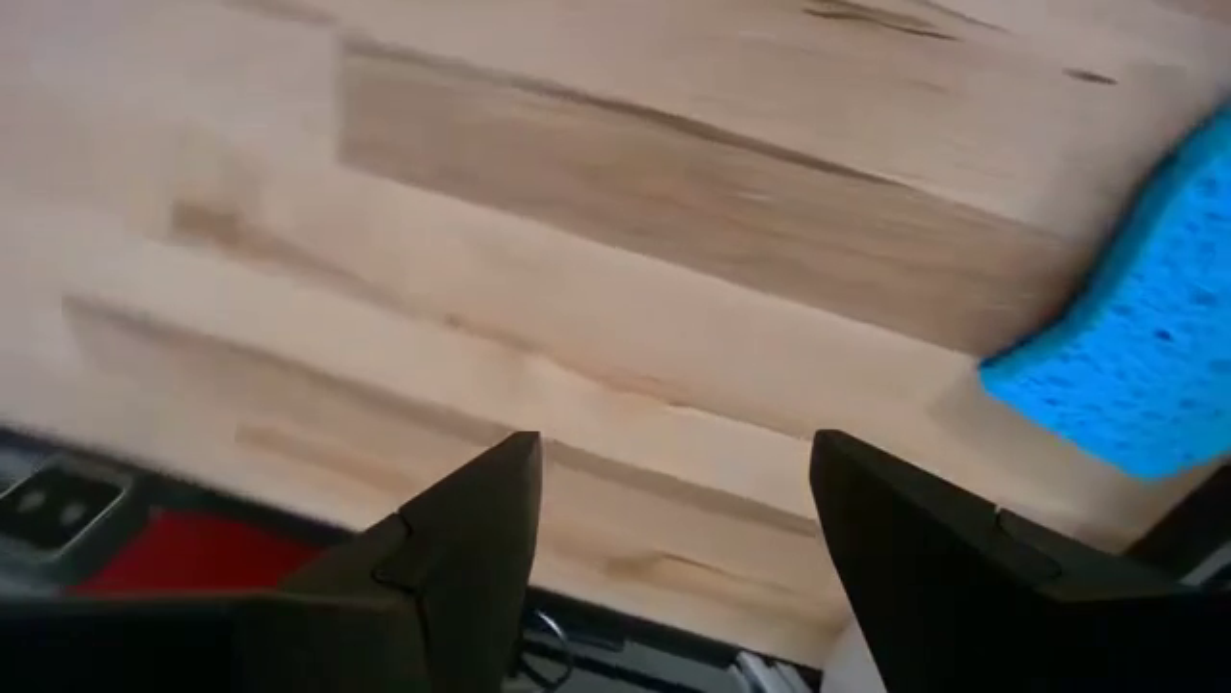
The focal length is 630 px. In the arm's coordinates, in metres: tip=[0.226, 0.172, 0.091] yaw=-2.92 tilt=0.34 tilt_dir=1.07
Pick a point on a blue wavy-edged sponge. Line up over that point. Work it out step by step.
Blue wavy-edged sponge: pixel (1118, 378)
Where the gripper would land: (736, 231)
Offset right in the picture ≈ 0.111 m
Offset up in the picture ≈ -0.028 m
Picture right, in the arm's axes = (cos(yaw), sin(yaw)) = (cos(-2.92), sin(-2.92)) = (-0.976, -0.220)
Picture up, in the arm's axes = (-sin(yaw), cos(yaw)) = (0.220, -0.976)
Move = offset right · picture right + offset up · picture up = 0.111 · (-0.976, -0.220) + (-0.028) · (0.220, -0.976) = (-0.114, 0.003) m
New position = tip + move = (0.226, 0.172) + (-0.114, 0.003) = (0.112, 0.175) m
Length of the move = √((-0.114)² + 0.003²) = 0.114 m
Lined up before the move (within 0.02 m)? 0.114 ≥ 0.02, so no
